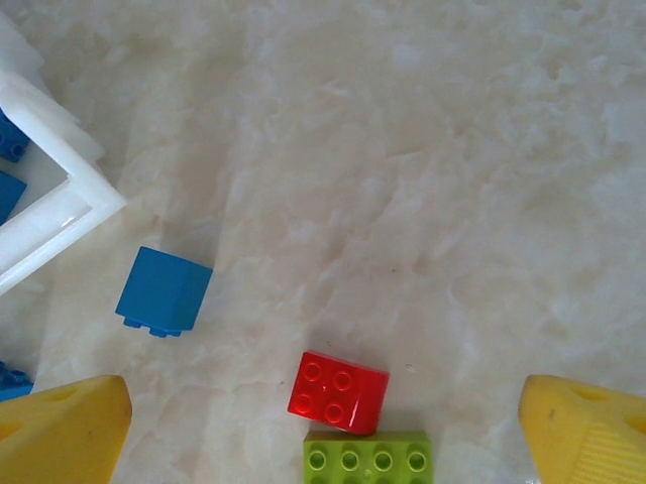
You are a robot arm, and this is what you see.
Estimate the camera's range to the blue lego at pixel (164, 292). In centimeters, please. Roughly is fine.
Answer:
21 cm.
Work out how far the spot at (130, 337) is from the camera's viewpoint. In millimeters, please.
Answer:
239 mm.
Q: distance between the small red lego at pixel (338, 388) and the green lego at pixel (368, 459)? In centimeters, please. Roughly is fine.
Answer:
4 cm.
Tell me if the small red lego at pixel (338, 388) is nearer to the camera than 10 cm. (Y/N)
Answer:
N.
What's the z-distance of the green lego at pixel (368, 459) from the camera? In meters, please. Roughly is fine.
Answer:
0.19 m.
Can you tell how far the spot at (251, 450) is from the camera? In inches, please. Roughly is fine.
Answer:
9 in.
